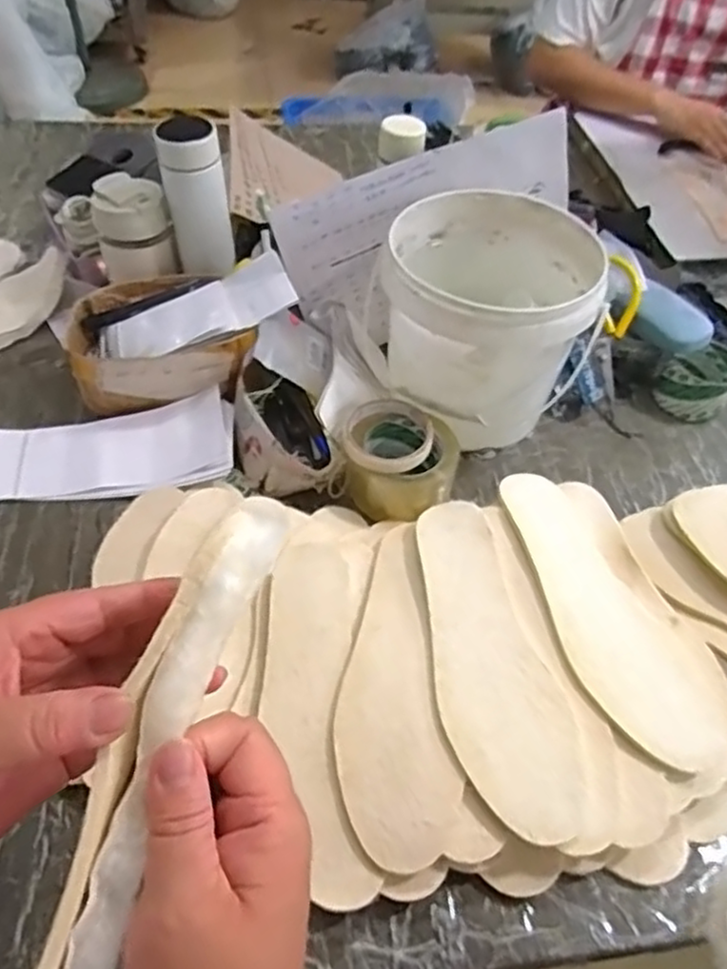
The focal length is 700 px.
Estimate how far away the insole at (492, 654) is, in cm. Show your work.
Opposite edges: (420, 516), (569, 842)
True size ≈ 28.0 cm
Size in the image = sqrt((569 - 420)^2 + (842 - 516)^2) = 358 px
Distance = focal length * true size / size in the image = 700 * 28.0 / 358 = 54.7 cm
